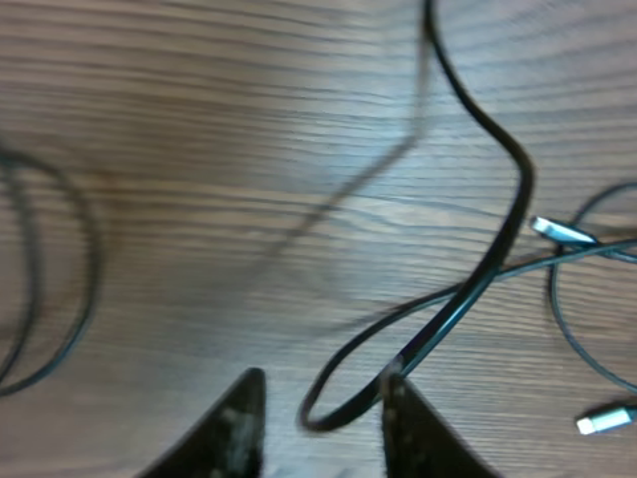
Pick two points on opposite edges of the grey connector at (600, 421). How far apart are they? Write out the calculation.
True size ≈ 3.3 cm
Edge pixels: (577, 428), (631, 413)
Size in pixels = sqrt((631 - 577)^2 + (428 - 413)^2) = 56 px
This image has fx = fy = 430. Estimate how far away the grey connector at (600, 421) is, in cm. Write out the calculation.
Distance = focal length * true size / size in pixels = 430 * 3.3 / 56 = 25.3 cm
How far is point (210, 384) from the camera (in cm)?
23.9
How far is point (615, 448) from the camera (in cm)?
26.8
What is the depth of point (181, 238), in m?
0.219
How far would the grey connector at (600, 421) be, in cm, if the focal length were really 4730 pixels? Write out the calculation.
Distance = focal length * true size / size in pixels = 4730 * 3.3 / 56 = 278.7 cm
